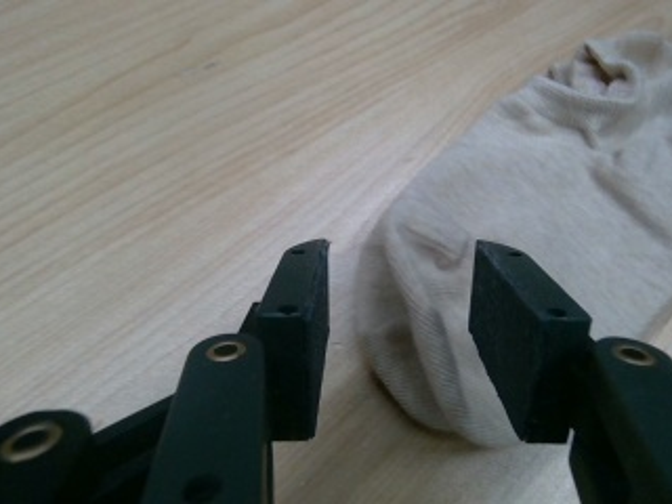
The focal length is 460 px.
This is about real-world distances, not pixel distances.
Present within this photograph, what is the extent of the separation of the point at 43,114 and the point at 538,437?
0.660 feet

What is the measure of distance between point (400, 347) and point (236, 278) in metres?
0.056

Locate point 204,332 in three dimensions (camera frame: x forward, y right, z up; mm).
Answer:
(137, -39, -24)

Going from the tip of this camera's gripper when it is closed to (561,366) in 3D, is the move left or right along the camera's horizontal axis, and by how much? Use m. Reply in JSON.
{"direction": "right", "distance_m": 0.020}

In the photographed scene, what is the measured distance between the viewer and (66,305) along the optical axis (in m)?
0.141

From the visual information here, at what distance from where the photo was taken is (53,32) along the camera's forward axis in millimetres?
207

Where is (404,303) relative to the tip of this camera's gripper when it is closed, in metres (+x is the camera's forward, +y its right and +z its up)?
(0.006, 0.003, -0.006)

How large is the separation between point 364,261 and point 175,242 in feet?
0.205

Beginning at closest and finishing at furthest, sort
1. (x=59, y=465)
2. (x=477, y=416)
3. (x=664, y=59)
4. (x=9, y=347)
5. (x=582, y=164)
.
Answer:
(x=59, y=465) → (x=477, y=416) → (x=9, y=347) → (x=582, y=164) → (x=664, y=59)

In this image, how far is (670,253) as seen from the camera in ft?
0.476

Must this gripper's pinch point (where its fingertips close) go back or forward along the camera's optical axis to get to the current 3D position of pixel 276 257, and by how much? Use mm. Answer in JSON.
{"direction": "forward", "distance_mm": 37}

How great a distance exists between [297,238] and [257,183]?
0.091 feet

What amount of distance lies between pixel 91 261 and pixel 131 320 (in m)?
0.026

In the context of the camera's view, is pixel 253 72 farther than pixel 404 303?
Yes

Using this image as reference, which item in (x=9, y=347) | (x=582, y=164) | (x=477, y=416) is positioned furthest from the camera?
(x=582, y=164)

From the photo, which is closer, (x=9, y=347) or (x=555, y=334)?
(x=555, y=334)

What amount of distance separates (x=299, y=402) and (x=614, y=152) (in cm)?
15.4

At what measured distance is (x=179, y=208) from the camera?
159 mm

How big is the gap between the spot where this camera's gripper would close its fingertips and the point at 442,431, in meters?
0.044

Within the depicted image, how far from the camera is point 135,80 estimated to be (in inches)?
7.53

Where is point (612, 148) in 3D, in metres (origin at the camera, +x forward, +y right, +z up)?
(0.165, 0.104, 0.039)

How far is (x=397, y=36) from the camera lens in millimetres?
206

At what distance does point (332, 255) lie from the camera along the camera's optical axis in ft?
0.492

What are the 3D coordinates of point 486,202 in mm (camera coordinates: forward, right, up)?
(147, 49, 16)

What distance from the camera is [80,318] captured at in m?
0.139

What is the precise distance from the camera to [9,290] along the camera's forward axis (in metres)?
0.144
